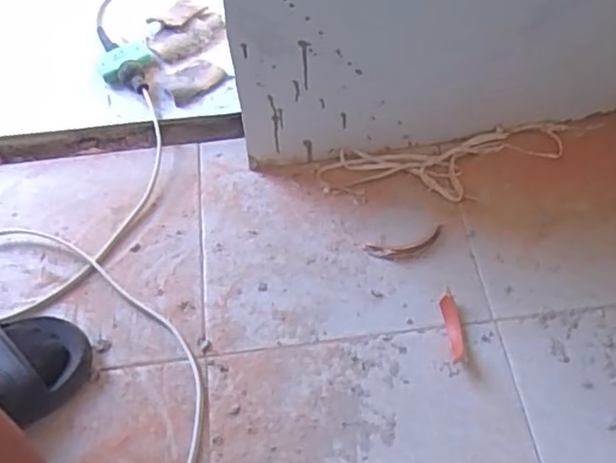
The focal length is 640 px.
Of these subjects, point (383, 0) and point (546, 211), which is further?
point (546, 211)

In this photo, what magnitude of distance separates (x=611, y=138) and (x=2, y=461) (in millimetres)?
777

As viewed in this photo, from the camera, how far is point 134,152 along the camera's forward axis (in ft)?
2.81

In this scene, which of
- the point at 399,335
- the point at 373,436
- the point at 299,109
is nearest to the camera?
the point at 373,436

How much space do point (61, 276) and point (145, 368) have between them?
16.2cm

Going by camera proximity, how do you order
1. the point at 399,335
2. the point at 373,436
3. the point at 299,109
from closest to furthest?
the point at 373,436 < the point at 399,335 < the point at 299,109

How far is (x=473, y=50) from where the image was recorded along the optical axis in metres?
0.74

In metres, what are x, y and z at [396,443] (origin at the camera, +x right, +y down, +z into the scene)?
(0.083, 0.200, 0.604)

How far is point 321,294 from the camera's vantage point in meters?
0.70

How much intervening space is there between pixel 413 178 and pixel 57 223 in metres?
0.44

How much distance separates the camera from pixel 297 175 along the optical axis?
0.81 m

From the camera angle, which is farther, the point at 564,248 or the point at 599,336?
the point at 564,248

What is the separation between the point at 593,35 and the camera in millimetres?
741

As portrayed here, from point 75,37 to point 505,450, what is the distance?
137.0cm

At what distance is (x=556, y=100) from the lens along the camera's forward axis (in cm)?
81.6

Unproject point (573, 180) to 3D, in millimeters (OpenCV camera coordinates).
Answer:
(331, -64, 798)

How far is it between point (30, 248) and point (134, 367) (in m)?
0.21

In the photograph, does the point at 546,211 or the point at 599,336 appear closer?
the point at 599,336

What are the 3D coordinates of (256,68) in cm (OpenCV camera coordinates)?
(-5.5, -17.5, 68.6)

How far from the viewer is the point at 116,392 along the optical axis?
25.50 inches

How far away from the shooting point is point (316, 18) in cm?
64.7

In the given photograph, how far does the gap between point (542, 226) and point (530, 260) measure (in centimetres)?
5.5

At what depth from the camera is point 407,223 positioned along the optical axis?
745 mm
